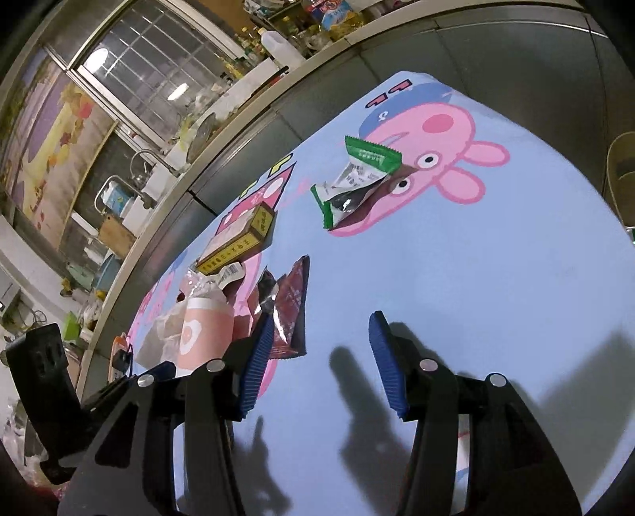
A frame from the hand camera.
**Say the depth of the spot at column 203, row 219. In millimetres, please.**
782

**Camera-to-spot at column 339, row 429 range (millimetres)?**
113

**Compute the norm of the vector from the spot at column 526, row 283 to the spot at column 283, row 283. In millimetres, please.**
171

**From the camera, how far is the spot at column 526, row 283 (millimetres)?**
86

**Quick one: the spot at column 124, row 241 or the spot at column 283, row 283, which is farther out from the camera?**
spot at column 124, row 241

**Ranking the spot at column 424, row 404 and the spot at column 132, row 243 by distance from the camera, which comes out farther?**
spot at column 132, row 243

